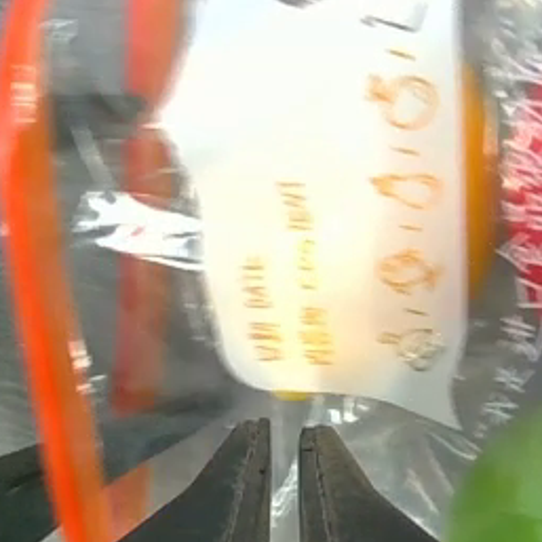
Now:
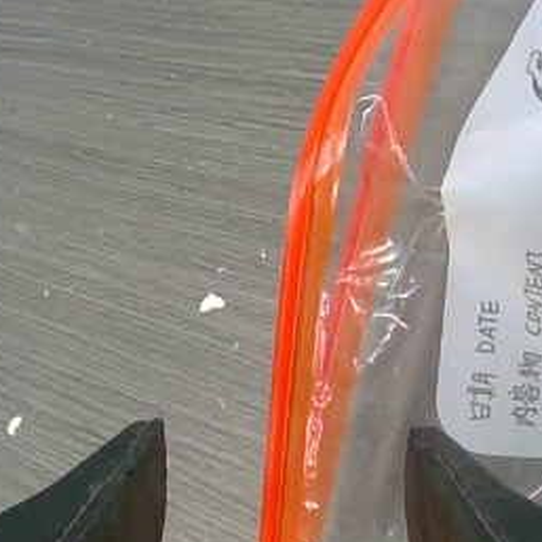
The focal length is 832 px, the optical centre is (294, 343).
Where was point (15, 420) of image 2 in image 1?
out of view
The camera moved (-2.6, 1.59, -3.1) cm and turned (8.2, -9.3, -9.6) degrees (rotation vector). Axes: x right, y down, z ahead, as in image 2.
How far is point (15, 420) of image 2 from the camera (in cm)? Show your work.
Match in image 1: out of view, so can't triangulate
Depth ≈ 34.7 cm
